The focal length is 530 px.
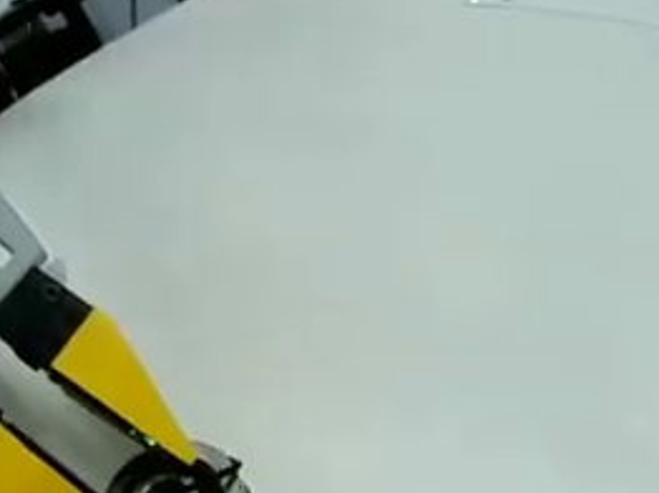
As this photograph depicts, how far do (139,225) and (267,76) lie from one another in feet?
0.570

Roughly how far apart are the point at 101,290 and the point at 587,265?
21.1 centimetres

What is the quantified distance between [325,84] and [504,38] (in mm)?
140

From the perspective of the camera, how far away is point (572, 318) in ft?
0.567

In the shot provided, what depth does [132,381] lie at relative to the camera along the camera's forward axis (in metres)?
0.129

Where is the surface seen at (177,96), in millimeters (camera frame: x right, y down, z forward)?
(-118, -120, 400)

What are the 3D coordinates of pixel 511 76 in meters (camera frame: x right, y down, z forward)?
(0.120, -0.102, 0.310)

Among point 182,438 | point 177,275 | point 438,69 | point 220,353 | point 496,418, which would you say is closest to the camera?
point 182,438

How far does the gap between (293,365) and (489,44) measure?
0.282 metres

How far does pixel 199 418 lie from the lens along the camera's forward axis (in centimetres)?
17.0

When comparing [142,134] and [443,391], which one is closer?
[443,391]

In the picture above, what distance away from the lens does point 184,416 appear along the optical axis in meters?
0.172

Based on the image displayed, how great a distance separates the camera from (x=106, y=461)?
0.160 meters

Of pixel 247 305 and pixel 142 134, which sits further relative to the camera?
pixel 142 134

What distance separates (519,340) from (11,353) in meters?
0.213

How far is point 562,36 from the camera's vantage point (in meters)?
0.342

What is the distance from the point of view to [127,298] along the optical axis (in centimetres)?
22.5

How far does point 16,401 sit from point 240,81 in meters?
0.287

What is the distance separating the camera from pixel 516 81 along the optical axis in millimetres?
302

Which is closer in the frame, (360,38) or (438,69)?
(438,69)

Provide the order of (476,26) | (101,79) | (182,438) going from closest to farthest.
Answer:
(182,438)
(476,26)
(101,79)

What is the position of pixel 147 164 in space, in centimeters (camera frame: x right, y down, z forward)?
(-11.4, -5.2, 31.9)

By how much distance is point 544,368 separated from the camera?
161mm
